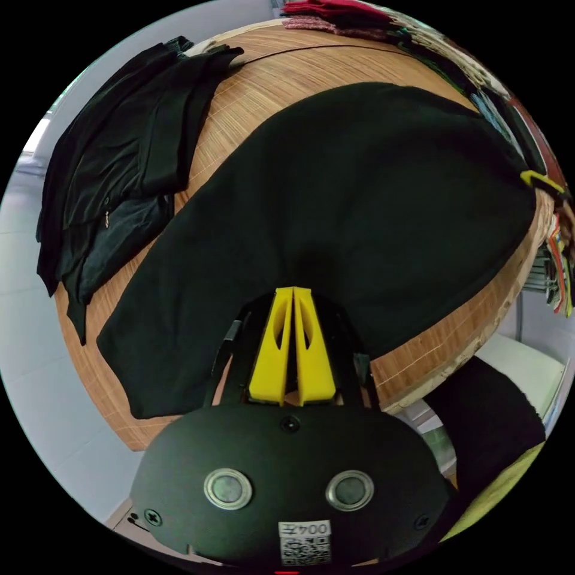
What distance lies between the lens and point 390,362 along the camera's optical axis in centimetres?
21.1

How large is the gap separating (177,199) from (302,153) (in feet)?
0.710

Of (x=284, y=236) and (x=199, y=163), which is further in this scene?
(x=199, y=163)

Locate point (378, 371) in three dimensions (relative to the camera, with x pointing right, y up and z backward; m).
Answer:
(0.133, -0.116, -0.214)

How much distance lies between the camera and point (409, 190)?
15.3 centimetres

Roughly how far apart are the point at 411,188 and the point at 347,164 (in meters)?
0.087

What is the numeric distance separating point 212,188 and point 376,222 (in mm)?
196

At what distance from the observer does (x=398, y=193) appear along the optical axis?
6.13 inches

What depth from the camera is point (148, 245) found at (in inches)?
9.43

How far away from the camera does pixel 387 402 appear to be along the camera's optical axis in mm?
214

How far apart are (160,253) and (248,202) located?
138 millimetres

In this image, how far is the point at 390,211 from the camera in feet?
0.523

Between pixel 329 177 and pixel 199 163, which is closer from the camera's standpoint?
pixel 329 177

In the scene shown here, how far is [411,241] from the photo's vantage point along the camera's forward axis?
16.2 centimetres

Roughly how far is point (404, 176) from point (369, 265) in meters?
0.131

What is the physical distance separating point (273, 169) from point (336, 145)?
0.270ft

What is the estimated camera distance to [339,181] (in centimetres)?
16.0

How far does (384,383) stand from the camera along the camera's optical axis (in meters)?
0.213

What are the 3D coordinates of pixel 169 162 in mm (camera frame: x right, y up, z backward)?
(-196, 213, -182)

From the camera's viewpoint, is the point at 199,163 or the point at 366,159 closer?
the point at 366,159

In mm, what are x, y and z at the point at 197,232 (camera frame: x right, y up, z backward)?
(-111, 74, -181)
